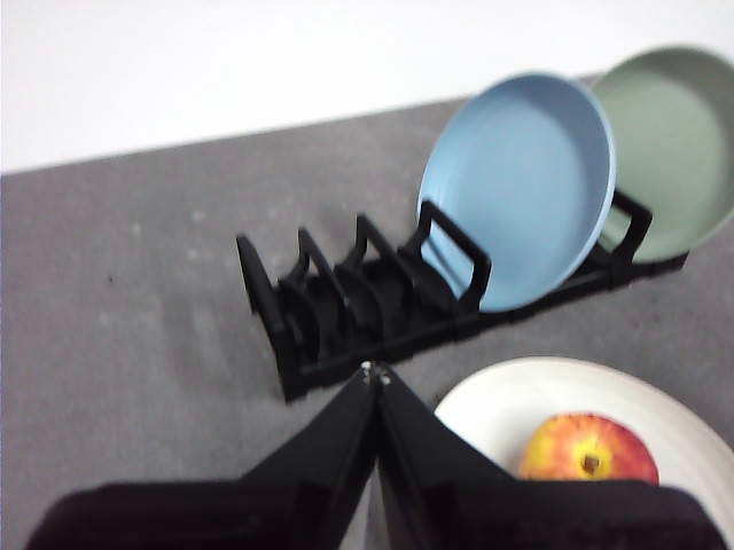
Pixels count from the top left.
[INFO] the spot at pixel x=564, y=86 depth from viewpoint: 399 mm
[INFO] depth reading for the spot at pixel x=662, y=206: 479 mm
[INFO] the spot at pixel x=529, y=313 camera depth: 455 mm
